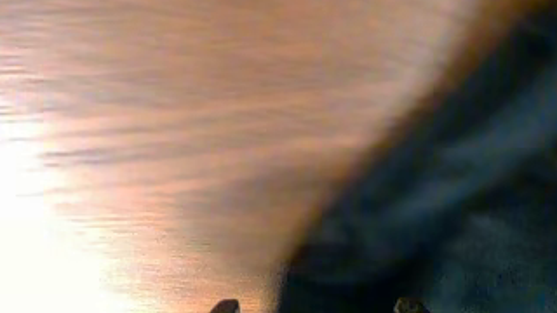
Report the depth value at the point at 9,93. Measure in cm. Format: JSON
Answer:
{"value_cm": 15.9}
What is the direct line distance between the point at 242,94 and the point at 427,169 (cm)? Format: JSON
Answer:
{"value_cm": 6.1}
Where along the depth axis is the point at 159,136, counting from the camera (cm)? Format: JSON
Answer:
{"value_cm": 16.8}
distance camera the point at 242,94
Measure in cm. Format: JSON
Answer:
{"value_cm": 15.9}
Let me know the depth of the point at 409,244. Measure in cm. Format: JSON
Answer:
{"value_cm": 18.6}
